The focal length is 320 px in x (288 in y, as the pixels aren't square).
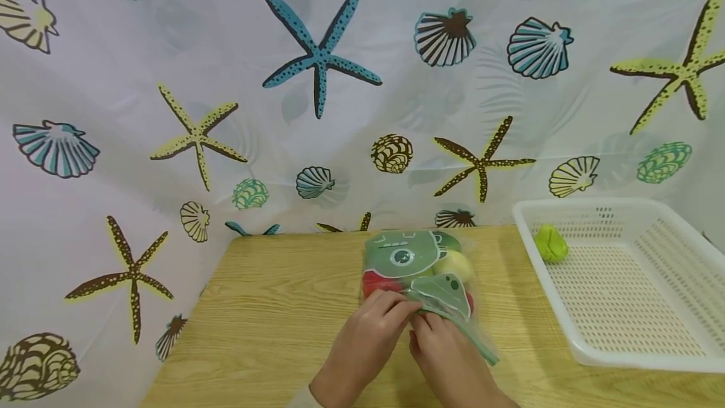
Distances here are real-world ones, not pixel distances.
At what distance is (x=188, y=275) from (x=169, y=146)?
292 mm

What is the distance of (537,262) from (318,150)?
44.5 centimetres

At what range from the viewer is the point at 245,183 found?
70.1 centimetres

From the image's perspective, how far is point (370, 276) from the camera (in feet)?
1.977

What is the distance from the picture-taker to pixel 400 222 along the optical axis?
0.773 m

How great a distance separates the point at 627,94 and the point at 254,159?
68.0 cm

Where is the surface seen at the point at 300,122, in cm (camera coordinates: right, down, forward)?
(-11.5, -16.8, 59.2)

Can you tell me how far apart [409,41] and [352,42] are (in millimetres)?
86

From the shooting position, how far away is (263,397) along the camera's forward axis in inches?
19.67

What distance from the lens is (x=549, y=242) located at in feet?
2.011

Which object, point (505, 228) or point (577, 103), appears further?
point (505, 228)

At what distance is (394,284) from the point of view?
22.76 inches

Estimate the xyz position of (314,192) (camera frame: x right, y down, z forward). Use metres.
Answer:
(-0.103, -0.028, 0.689)

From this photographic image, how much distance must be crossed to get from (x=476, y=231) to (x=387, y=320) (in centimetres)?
44.5

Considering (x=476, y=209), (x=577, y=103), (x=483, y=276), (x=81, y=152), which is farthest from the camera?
(x=476, y=209)

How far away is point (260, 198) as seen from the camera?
0.735m

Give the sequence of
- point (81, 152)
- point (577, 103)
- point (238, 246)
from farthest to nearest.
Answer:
1. point (238, 246)
2. point (577, 103)
3. point (81, 152)

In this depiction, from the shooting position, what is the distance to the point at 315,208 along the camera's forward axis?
0.756 m

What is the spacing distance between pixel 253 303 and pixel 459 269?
41.4cm

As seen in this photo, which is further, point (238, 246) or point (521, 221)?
point (238, 246)

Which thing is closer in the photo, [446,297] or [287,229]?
[446,297]

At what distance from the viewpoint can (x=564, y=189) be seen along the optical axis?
68.1cm

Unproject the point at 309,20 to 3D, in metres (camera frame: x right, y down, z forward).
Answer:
(-0.081, -0.306, 0.478)
